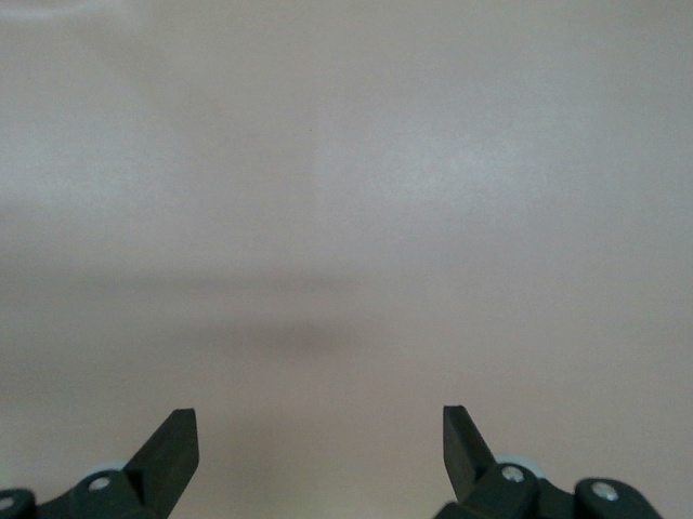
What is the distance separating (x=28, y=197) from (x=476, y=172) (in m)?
0.689

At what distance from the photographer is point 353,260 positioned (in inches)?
24.63

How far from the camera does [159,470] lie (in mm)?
120

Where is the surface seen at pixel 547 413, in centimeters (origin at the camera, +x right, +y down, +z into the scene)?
(30.0, 23.1, 63.1)

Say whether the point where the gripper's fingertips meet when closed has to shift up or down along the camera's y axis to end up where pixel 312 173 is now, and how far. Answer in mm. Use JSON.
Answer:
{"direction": "up", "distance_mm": 189}

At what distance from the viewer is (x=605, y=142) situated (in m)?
0.583

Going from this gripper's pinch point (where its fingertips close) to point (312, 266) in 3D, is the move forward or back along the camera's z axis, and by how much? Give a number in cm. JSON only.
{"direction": "forward", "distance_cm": 46.7}

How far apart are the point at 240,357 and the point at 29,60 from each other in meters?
0.553

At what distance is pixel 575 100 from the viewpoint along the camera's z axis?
0.579m

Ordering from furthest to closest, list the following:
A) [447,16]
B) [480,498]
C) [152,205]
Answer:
[152,205], [447,16], [480,498]

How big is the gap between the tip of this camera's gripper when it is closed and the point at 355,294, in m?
0.468

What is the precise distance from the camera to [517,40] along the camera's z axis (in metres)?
0.576

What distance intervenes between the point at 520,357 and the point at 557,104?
0.368 metres

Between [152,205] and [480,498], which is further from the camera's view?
[152,205]

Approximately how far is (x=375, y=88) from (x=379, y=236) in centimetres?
21.2

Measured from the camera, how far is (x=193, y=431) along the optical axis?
16.6cm

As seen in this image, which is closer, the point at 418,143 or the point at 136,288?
the point at 418,143

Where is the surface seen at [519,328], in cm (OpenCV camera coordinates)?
(25.2, 10.0, 62.0)

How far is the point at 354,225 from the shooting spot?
0.620m

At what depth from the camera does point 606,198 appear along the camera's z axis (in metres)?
0.591

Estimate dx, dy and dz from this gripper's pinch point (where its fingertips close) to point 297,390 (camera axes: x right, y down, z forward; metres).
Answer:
(-0.070, 0.143, 0.490)

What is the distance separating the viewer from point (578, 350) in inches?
24.29

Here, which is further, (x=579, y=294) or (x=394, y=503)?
(x=394, y=503)

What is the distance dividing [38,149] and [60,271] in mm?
192

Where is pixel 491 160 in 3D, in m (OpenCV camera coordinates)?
(0.202, -0.144, 0.596)

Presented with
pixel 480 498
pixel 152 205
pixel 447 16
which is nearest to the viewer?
pixel 480 498

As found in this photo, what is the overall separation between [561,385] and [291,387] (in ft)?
1.343
